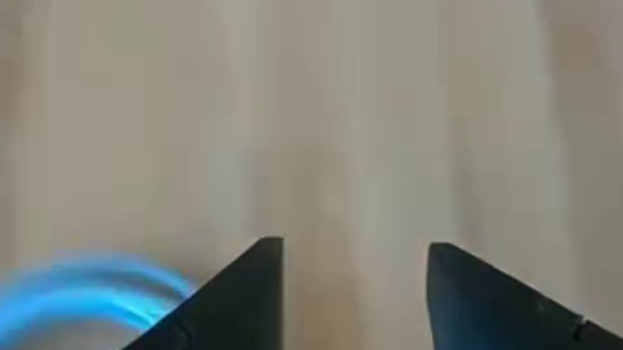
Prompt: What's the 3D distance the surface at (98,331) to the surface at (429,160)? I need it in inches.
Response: 6.0

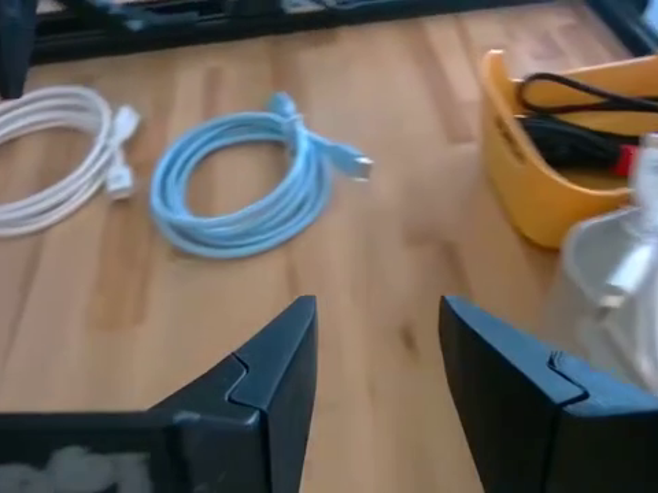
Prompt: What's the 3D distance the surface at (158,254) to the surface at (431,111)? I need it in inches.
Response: 10.2

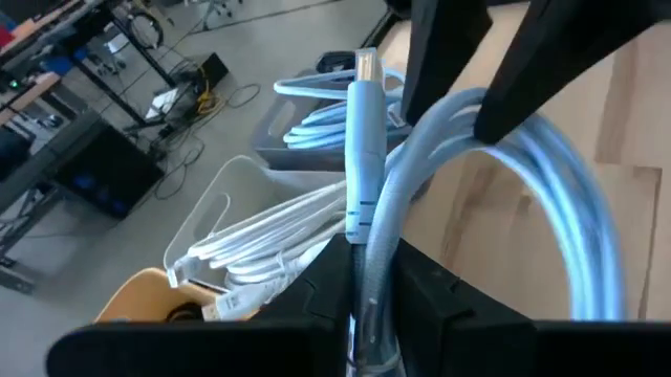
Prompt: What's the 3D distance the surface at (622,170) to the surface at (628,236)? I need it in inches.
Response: 2.4

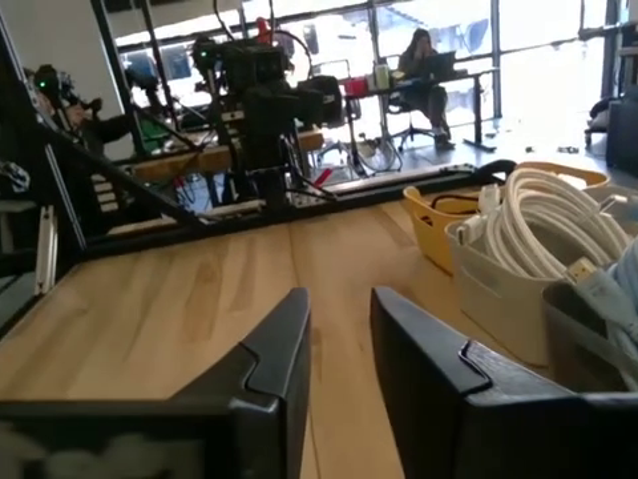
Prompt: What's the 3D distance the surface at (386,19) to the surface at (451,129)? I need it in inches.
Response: 48.8

